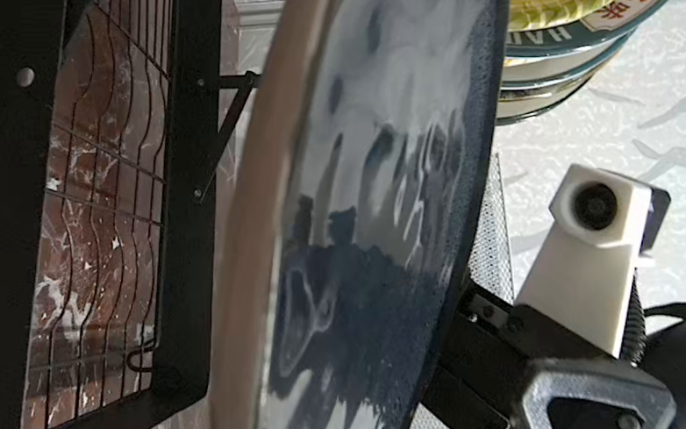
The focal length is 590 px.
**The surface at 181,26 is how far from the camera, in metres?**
Estimated at 0.530 m.

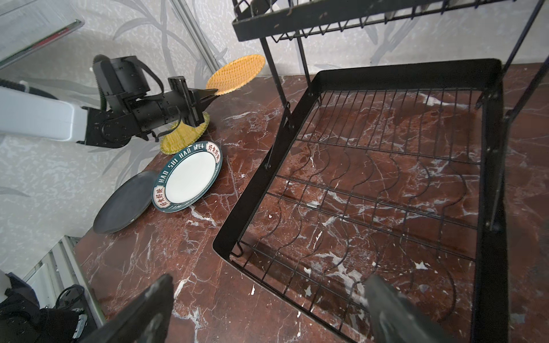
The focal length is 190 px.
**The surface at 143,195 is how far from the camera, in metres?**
Estimated at 0.518 m.

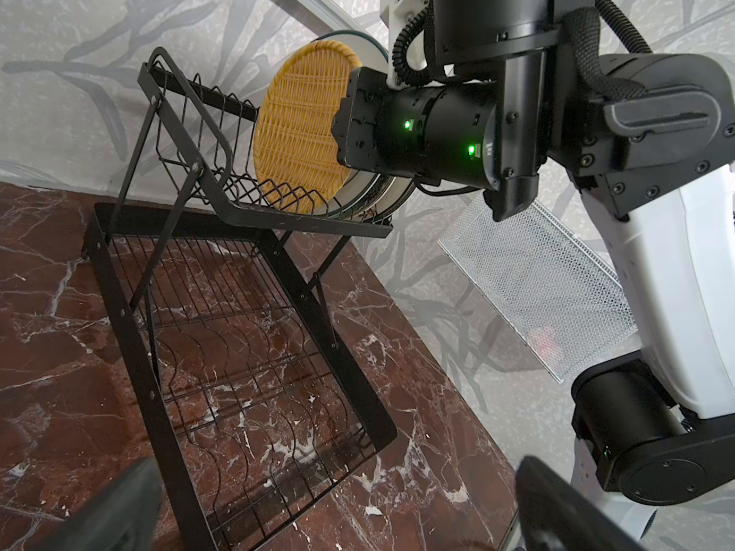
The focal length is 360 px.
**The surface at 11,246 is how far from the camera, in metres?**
Estimated at 0.384 m.

